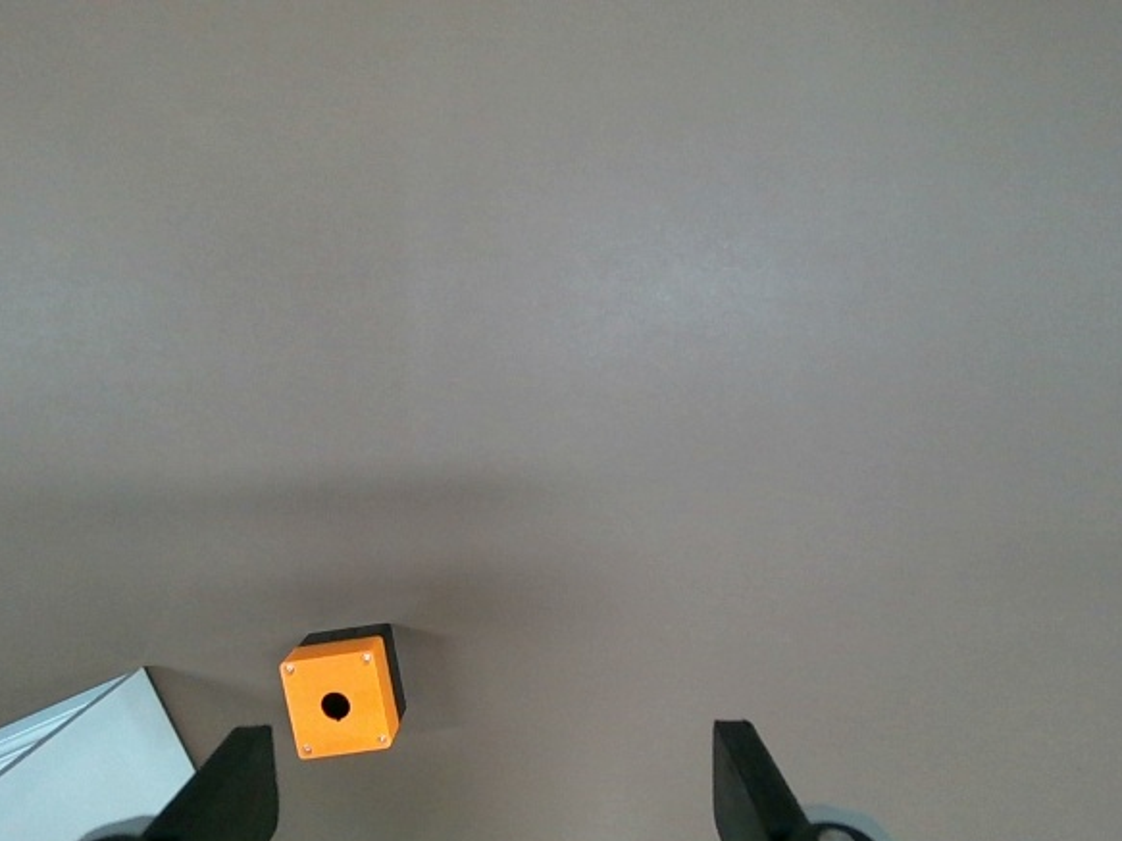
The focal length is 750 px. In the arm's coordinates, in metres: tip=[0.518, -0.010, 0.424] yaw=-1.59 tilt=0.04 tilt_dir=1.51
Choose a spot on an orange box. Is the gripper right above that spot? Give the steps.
Orange box: pixel (339, 678)
Spot straight below the gripper: (546, 478)
Error right in the picture: about -0.152 m
Error up in the picture: about -0.140 m
Picture right, in the arm's axes = (cos(yaw), sin(yaw)) = (cos(-1.59), sin(-1.59)) = (-0.019, -1.000)
Picture up, in the arm's axes = (-sin(yaw), cos(yaw)) = (1.000, -0.019)
Move = error right * picture right + error up * picture up = -0.152 * (-0.019, -1.000) + (-0.140) * (1.000, -0.019) = (-0.137, 0.155) m
New position = tip + move = (0.518, -0.010) + (-0.137, 0.155) = (0.381, 0.145) m
Length of the move = sqrt((-0.137)^2 + 0.155^2) = 0.207 m
Lined up (within 0.02 m)? 0.207 >= 0.02, so no
